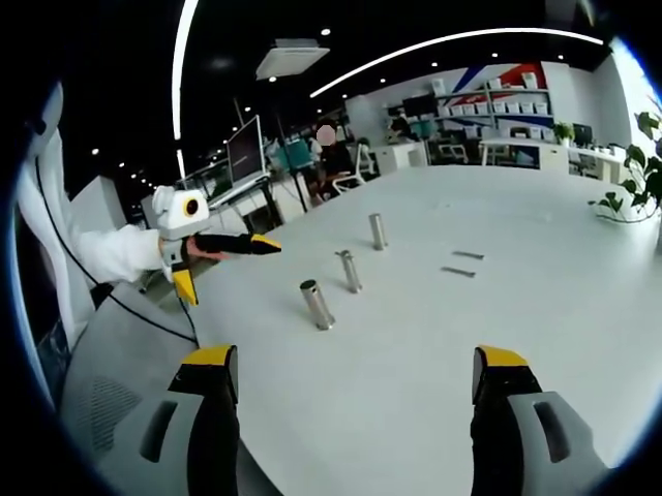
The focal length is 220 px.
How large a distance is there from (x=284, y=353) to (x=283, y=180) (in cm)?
217.0

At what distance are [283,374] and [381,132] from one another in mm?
6193

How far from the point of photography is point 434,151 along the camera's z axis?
414.5cm

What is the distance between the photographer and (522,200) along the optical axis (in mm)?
420

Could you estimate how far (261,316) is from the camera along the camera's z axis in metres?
0.311

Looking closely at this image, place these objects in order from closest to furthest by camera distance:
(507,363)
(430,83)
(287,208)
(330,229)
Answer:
(507,363)
(330,229)
(287,208)
(430,83)

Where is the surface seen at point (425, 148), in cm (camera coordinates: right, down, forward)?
(150.7, -193.5, 354.5)

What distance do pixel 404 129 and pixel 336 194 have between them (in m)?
2.640

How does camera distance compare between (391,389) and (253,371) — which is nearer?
(391,389)

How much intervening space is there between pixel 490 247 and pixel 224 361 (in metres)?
0.378

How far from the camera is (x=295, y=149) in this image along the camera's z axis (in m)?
1.846

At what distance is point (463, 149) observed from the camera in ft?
13.137

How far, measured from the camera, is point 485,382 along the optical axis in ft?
0.213

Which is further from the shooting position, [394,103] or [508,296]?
[394,103]

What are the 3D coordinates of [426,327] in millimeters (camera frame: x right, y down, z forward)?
(91, 83, 221)

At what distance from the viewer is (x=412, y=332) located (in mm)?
221

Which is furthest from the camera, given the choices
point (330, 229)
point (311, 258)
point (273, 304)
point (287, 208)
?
point (287, 208)

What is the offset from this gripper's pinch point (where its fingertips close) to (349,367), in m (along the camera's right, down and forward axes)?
(0.001, 0.056, 0.077)

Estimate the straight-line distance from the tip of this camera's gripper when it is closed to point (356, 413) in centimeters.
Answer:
8.5

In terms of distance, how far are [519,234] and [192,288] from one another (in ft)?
1.630

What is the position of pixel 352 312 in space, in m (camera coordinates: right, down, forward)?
(0.010, 0.077, 0.275)

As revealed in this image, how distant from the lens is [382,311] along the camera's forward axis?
10.34 inches

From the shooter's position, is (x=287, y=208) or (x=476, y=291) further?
(x=287, y=208)

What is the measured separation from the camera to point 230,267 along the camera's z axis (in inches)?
20.72

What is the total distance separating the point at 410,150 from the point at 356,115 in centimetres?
285.0

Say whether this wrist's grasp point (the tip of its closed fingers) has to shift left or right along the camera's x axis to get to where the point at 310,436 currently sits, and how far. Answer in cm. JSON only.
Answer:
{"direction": "left", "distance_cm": 3.3}

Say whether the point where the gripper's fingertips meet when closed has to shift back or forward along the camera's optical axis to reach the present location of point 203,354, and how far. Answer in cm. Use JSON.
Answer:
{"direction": "back", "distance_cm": 4.2}
